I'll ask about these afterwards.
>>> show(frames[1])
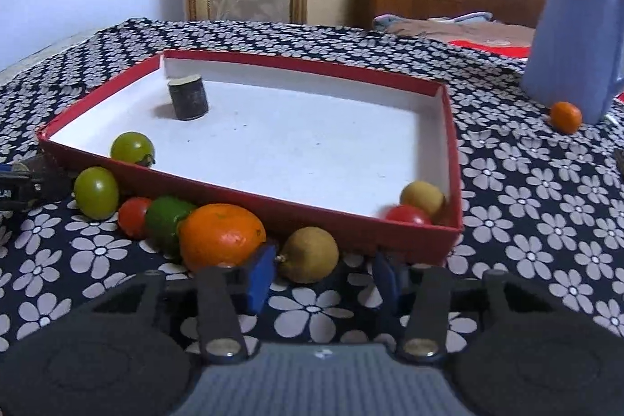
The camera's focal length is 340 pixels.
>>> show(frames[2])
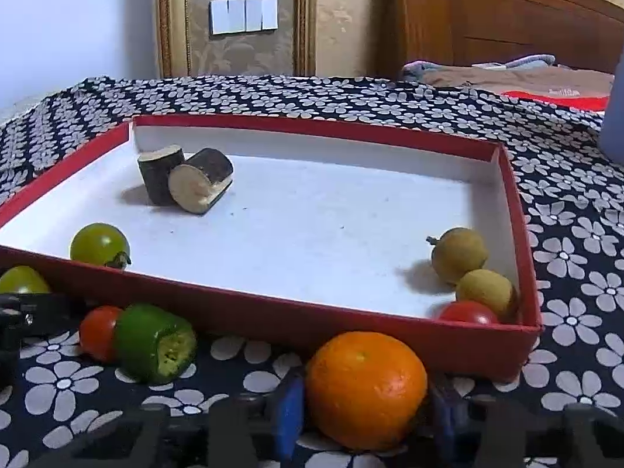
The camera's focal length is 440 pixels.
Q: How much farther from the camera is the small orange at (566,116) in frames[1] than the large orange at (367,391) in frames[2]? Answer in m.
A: 0.201m
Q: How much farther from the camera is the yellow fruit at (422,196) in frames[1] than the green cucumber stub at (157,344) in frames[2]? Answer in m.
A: 0.033m
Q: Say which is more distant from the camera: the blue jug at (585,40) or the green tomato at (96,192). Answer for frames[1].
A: the blue jug
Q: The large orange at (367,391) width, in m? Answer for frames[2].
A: ~0.038m
